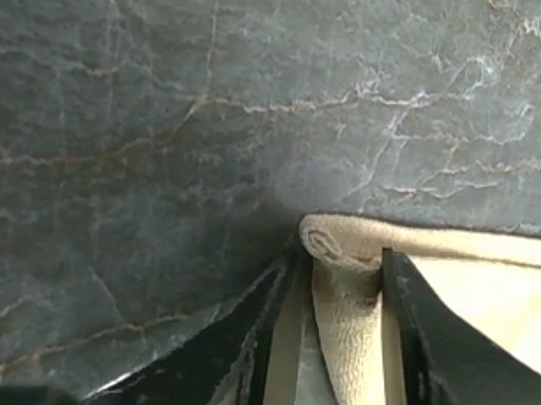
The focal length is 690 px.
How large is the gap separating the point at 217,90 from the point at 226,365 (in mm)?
54

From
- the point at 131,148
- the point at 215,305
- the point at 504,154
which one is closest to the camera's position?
the point at 131,148

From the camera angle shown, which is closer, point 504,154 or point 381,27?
point 381,27

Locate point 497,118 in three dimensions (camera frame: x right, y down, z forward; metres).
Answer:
(0.064, -0.024, 0.189)

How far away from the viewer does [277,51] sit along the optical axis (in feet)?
0.43

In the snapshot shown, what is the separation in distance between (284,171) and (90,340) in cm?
4.9

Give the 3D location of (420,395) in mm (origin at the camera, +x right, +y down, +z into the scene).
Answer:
(19, 24, 86)

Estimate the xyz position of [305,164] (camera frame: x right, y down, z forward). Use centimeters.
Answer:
(0.8, -0.8, 14.6)

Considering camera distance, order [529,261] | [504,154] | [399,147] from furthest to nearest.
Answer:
[529,261] → [504,154] → [399,147]

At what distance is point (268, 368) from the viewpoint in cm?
10.2

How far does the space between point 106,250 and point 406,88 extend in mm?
79

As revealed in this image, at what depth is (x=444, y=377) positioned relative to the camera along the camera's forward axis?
8.1 centimetres

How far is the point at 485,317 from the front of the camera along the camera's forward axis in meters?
0.21

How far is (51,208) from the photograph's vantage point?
112mm

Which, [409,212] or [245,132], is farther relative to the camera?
[409,212]

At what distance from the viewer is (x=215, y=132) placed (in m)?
0.13

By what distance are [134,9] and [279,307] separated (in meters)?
0.05

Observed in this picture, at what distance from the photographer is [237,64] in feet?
0.41

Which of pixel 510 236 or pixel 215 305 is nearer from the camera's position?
pixel 215 305

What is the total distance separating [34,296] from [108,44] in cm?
4.2

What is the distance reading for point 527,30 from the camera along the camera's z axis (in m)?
0.18

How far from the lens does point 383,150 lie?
0.16 meters
